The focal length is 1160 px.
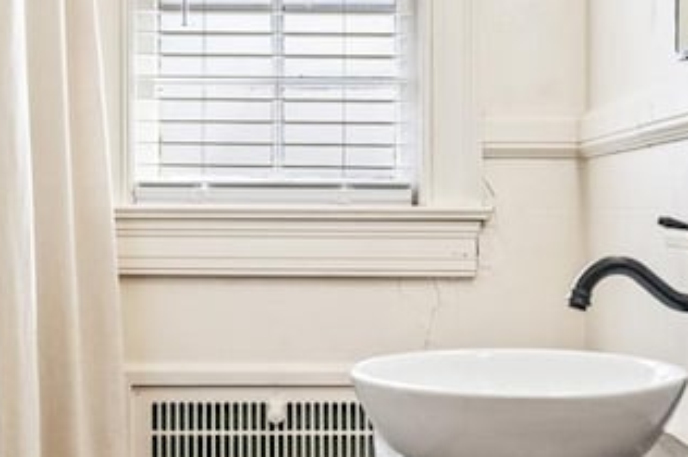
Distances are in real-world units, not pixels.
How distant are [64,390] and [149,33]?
2.59 ft

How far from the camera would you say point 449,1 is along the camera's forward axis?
2.41 metres

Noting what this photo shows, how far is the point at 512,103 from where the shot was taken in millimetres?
2423

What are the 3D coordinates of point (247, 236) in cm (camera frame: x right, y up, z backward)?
(-20, -2, -238)

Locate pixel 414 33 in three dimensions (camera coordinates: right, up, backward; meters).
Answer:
(0.15, 0.41, -2.48)

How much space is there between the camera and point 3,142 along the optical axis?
6.26 feet

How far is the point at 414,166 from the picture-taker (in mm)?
2469

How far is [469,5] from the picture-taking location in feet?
7.90

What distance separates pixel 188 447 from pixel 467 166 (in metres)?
0.81

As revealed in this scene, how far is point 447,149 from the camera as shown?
7.93 feet

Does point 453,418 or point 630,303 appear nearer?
point 453,418

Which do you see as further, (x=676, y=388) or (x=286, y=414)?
(x=286, y=414)

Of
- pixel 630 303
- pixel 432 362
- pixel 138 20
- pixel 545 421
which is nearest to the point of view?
pixel 545 421

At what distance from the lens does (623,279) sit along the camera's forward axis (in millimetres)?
2116

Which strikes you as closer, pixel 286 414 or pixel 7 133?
pixel 7 133

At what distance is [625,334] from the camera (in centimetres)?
209

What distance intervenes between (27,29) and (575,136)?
43.6 inches

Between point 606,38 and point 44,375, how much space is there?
1.24m

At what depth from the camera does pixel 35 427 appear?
6.51ft

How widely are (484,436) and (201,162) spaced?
1356 millimetres

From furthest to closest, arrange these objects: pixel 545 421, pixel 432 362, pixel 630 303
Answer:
1. pixel 630 303
2. pixel 432 362
3. pixel 545 421

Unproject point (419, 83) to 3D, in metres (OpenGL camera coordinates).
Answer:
(0.16, 0.30, -2.44)

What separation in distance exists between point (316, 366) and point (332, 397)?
7 centimetres
